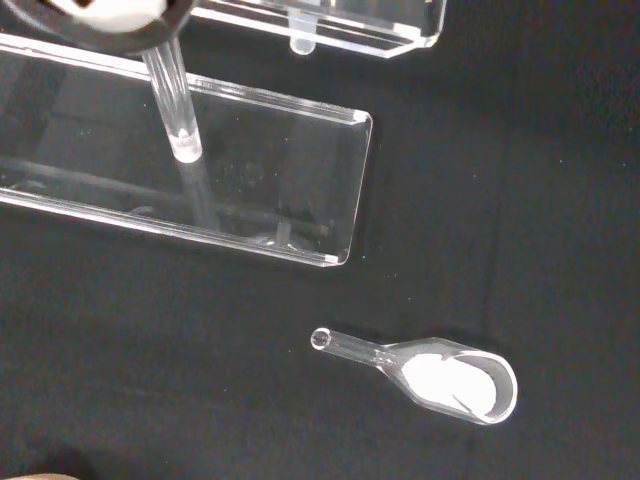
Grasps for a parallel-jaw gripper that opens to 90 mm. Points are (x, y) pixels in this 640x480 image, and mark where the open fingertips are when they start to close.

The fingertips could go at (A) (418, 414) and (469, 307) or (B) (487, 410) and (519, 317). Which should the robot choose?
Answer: A

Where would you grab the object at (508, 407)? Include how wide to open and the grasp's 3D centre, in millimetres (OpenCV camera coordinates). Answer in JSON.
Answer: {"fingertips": [[439, 404], [469, 327]], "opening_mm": 44, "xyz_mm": [69, 65, 320]}

